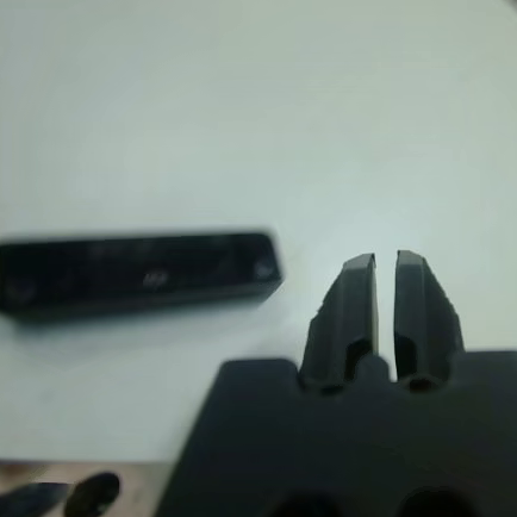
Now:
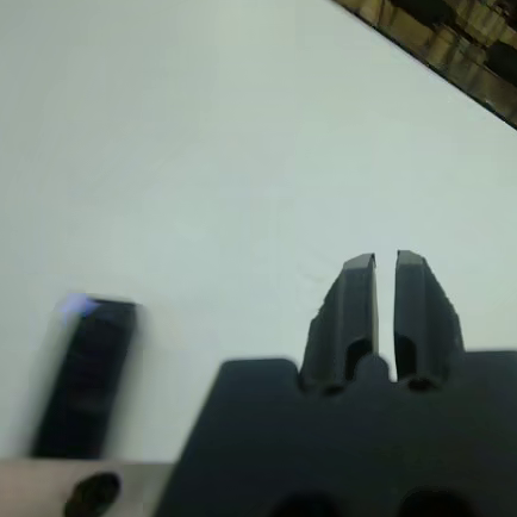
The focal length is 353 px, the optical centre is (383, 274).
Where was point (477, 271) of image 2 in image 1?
[487, 167]
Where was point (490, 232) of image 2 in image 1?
[507, 135]
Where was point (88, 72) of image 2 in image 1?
out of view
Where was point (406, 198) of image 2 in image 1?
[424, 81]
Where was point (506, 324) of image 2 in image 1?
[509, 222]
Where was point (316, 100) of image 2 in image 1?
out of view
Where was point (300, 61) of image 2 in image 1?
out of view
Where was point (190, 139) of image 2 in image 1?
out of view
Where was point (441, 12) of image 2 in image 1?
out of view
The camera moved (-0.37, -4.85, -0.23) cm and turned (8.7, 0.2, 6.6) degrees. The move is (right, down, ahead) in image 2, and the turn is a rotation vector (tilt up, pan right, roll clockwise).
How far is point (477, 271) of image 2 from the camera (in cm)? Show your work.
In image 1: (487, 167)
Lens distortion: small
With the camera's turn undone = (487, 167) rotated by (-8.7, -0.2, -6.6) degrees = (473, 213)
Disparity in y = 213 - 271 = -58 px
Pixels from centre = 213 - 274 = -61 px
Depth = (focal length * move down - pixels from centre * move ahead) / disparity = (353 * (-4.85) - (-61) * (-0.23)) / (-58) = (-1712.05 - 14.03) / (-58) = -1726.08 / (-58) = 29.8 cm
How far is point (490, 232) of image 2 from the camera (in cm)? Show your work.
In image 1: (507, 135)
Lens distortion: small
With the camera's turn undone = (507, 135) rotated by (-8.7, -0.2, -6.6) degrees = (487, 182)
Disparity in y = 182 - 232 = -50 px
Pixels from centre = 182 - 274 = -92 px
Depth = (focal length * move down - pixels from centre * move ahead) / disparity = (353 * (-4.85) - (-92) * (-0.23)) / (-50) = (-1712.05 - 21.16) / (-50) = -1733.21 / (-50) = 34.7 cm
